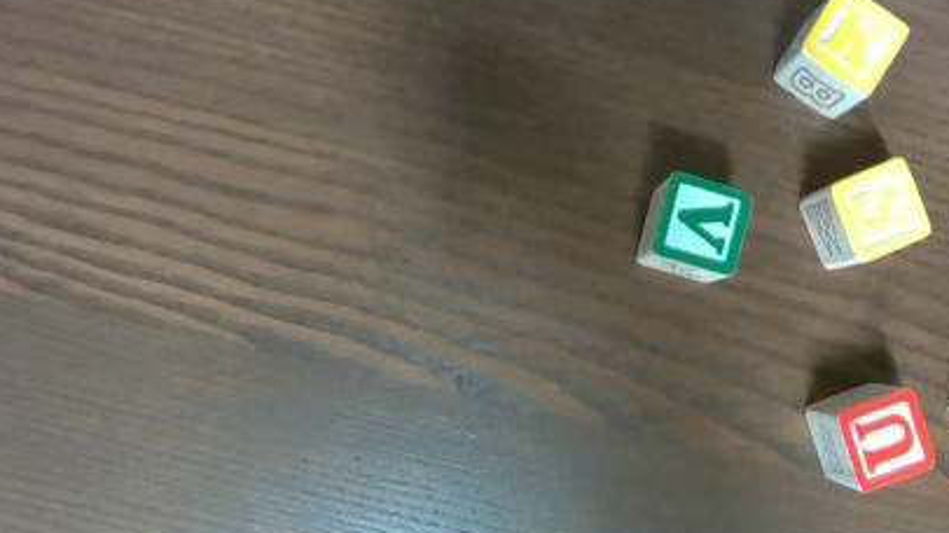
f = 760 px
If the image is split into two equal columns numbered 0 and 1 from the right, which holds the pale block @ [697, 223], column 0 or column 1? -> column 0
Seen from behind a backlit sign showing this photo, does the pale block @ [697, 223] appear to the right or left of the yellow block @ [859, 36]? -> right
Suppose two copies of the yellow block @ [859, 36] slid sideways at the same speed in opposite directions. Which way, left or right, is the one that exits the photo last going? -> left
